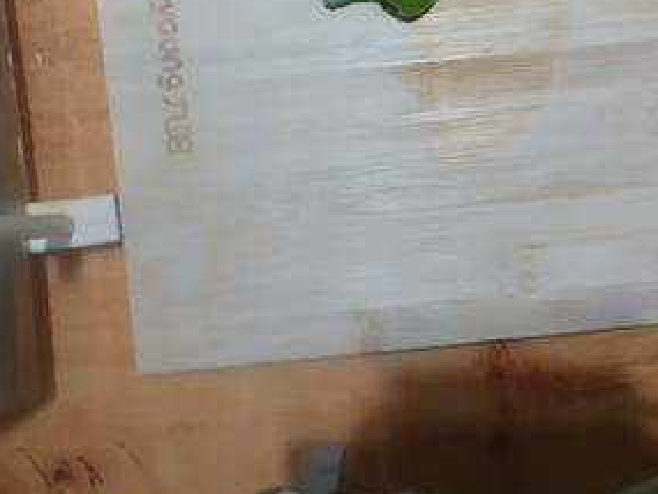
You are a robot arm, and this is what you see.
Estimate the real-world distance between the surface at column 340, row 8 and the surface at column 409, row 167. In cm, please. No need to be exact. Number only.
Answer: 7
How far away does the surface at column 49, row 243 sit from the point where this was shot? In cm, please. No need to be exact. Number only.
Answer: 42
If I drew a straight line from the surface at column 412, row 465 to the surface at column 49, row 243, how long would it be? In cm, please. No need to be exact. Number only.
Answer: 17
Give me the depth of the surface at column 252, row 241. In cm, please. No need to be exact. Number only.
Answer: 42
